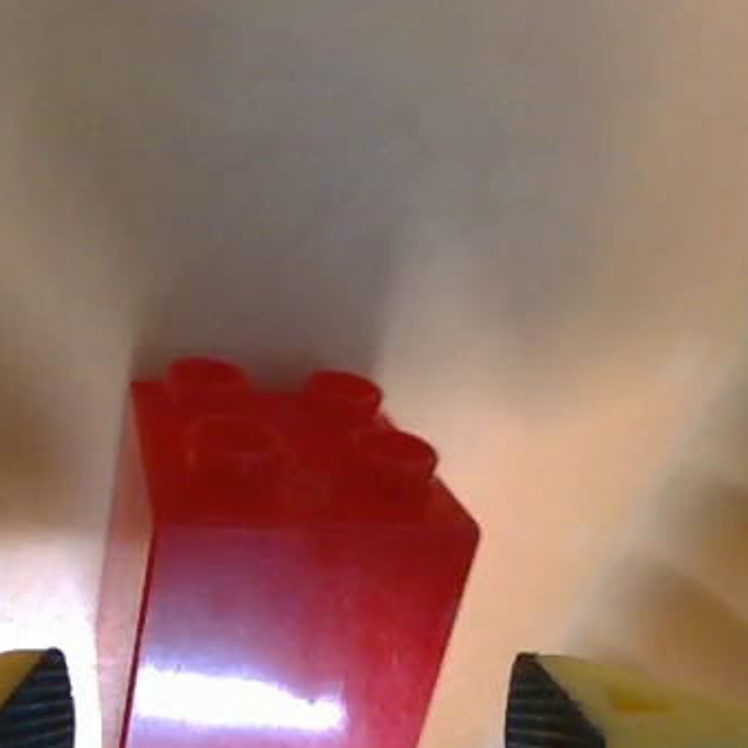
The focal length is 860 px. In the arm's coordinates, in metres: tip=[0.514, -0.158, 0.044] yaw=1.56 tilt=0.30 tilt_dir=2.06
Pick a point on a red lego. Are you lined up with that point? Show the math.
Red lego: at (290, 546)
Spot straight below the gripper: (289, 696)
Offset right in the image ≈ -0.002 m
Offset up in the image ≈ 0.023 m
Image right, in the arm's axes = (cos(yaw), sin(yaw)) = (cos(1.56), sin(1.56)) = (0.011, 1.000)
Image up, in the arm's axes = (-sin(yaw), cos(yaw)) = (-1.000, 0.011)
Move = offset right × image right + offset up × image up = -0.002 × (0.011, 1.000) + 0.023 × (-1.000, 0.011) = (-0.023, -0.002) m
New position = tip + move = (0.514, -0.158) + (-0.023, -0.002) = (0.491, -0.160) m
Distance to move = √((-0.023)² + (-0.002)²) = 0.023 m
Lined up (within 0.02 m)? 0.023 ≥ 0.02, so no
